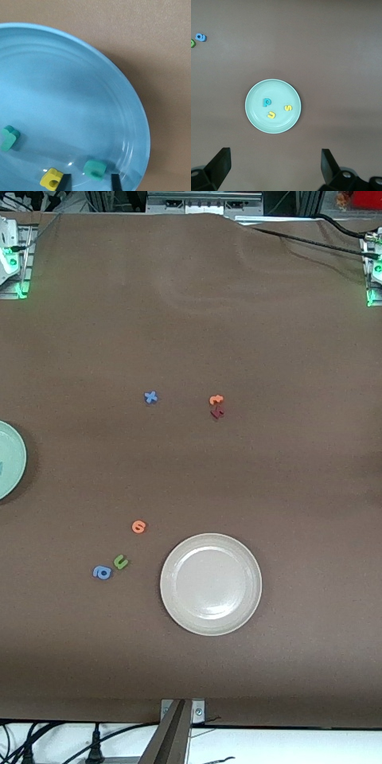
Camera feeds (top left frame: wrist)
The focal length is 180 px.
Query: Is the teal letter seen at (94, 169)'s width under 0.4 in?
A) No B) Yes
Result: A
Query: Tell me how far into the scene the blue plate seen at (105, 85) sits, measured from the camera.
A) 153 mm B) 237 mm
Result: A
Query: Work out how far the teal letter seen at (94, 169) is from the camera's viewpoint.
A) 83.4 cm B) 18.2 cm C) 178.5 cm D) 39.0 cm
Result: B
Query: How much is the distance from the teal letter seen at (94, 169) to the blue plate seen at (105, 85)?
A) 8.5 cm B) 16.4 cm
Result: A
